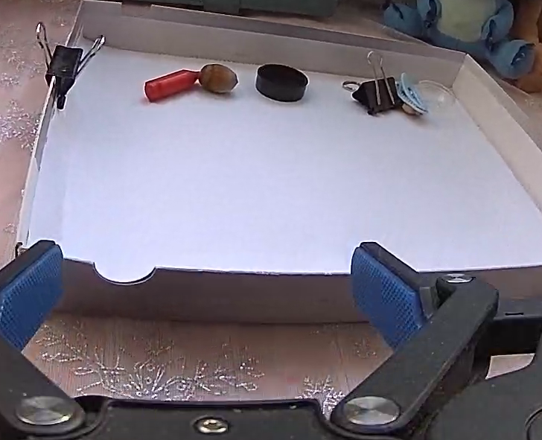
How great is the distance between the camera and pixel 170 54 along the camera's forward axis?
37.0 centimetres

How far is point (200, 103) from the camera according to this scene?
0.33 m

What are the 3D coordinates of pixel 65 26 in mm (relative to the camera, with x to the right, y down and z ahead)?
(-148, -137, 363)

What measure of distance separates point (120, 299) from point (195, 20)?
232 millimetres

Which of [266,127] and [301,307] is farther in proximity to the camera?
[266,127]

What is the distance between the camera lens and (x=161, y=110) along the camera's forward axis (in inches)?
12.37

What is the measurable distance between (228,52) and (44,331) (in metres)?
0.25

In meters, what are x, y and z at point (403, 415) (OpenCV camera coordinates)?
(0.017, 0.025, 0.065)

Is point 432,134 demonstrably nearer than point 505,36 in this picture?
Yes

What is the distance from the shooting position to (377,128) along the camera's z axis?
36.1cm

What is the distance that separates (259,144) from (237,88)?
0.06 metres

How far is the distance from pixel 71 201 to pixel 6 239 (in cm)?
3.7

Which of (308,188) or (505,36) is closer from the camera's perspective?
(308,188)

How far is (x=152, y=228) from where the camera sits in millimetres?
248

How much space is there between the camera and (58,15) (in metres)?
0.37

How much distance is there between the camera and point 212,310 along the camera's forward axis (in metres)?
0.21

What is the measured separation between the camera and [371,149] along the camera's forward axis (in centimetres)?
34.2

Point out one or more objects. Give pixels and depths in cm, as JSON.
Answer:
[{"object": "tray", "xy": [505, 130], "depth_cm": 37.5}]
